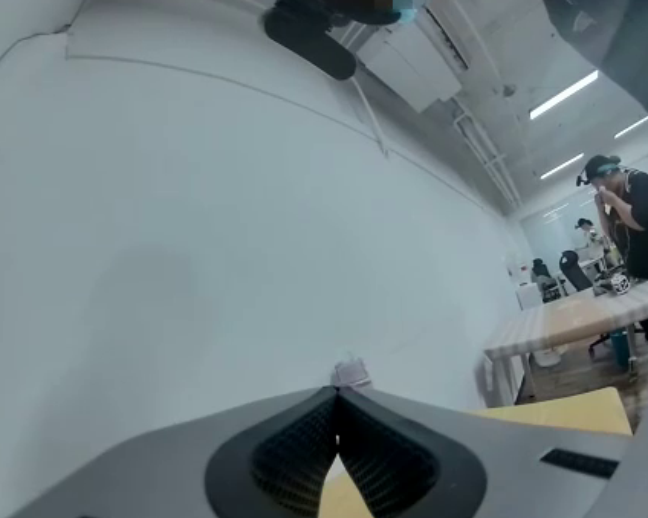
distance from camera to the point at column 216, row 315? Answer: 0.474 metres
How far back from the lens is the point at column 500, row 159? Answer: 2.860 metres
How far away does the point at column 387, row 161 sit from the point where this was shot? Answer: 1.379 metres
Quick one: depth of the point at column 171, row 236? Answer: 0.488 metres
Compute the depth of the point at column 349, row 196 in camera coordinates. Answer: 0.951 metres
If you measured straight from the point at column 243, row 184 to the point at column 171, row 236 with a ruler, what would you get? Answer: 0.271 metres
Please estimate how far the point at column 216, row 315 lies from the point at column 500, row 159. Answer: 4.130 metres
